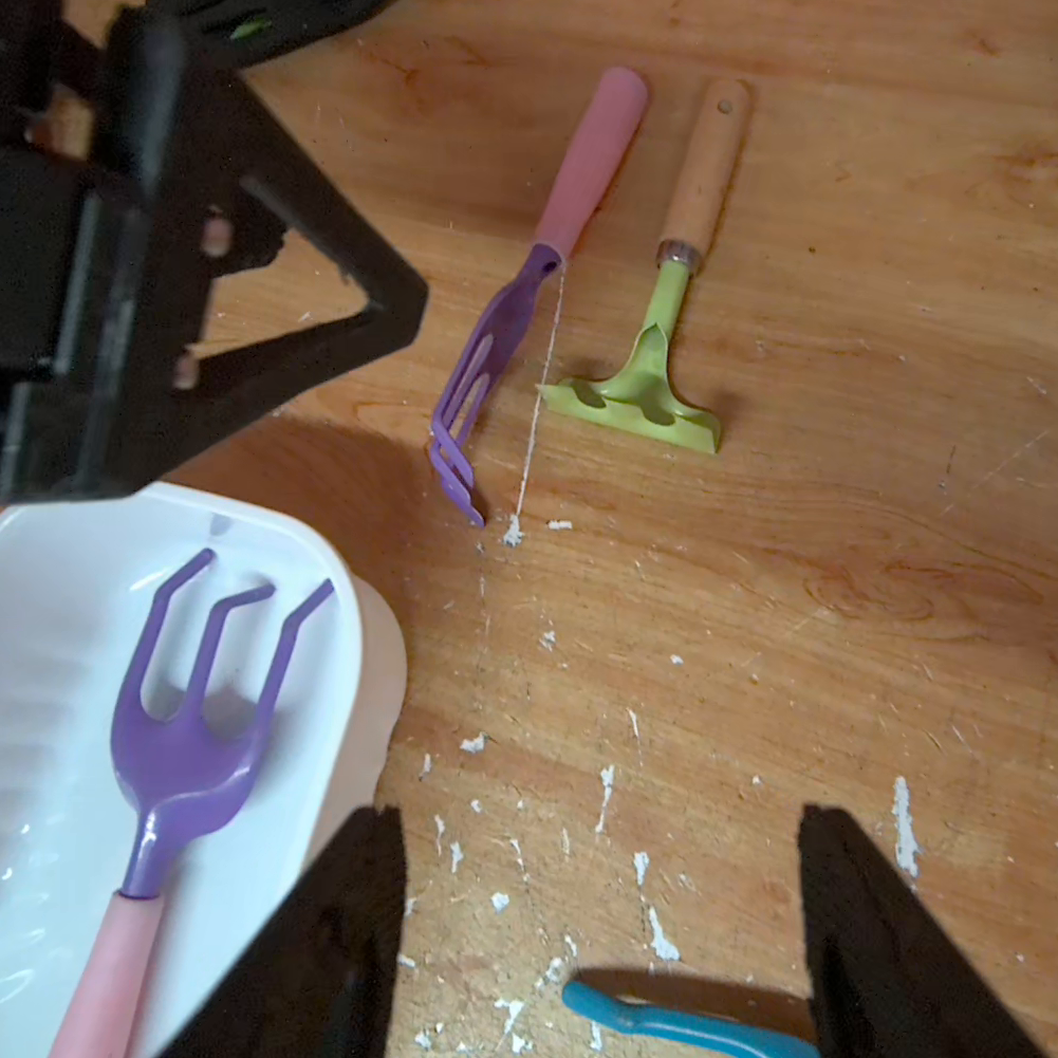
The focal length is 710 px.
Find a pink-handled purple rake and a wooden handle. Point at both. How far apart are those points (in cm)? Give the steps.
Pink-handled purple rake: pixel (618, 105), depth ≈ 33.8 cm
Wooden handle: pixel (724, 109), depth ≈ 32.9 cm
Difference across the image ≈ 4.9 cm
Depth difference = 33.8 − 32.9 = 0.9 cm
Total distance = √(difference across the image² + depth difference²) = √(4.9² + 0.9²) = 5.0 cm
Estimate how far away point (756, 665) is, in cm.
26.5
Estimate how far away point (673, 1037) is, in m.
0.22
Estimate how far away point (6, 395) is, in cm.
10.4
